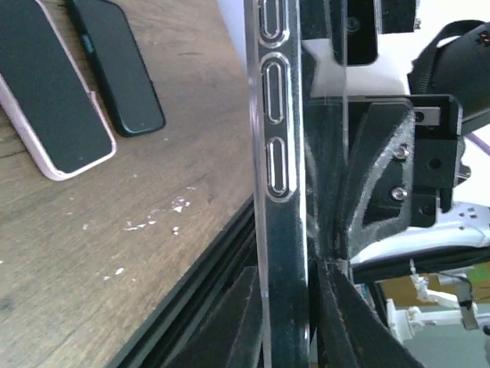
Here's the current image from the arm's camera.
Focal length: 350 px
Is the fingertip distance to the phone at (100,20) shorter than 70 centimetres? Yes
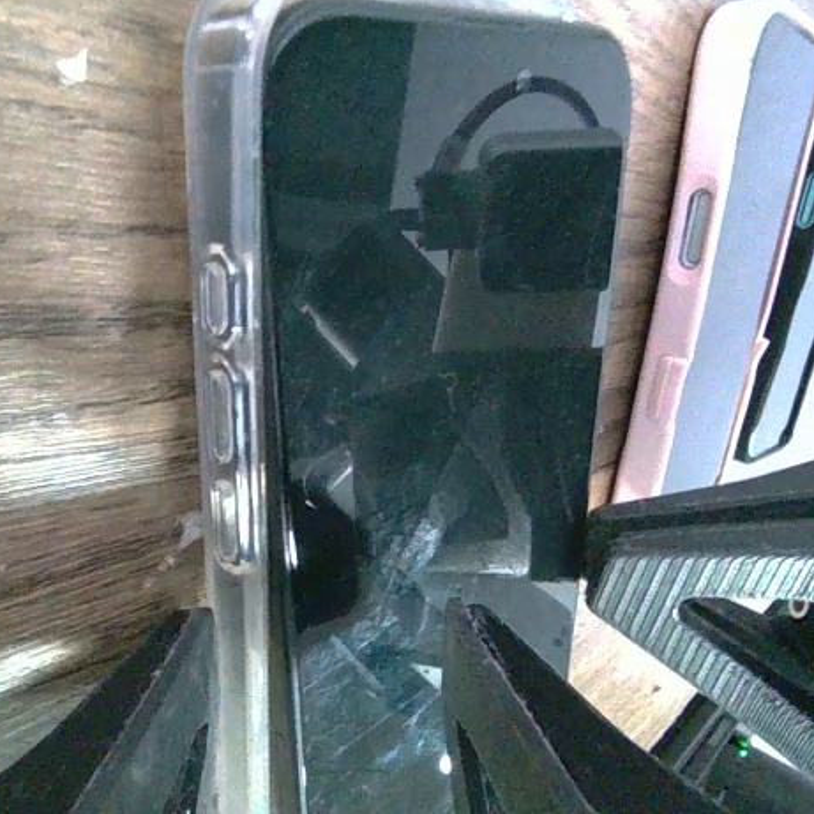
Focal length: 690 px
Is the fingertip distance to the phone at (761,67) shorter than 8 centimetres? No
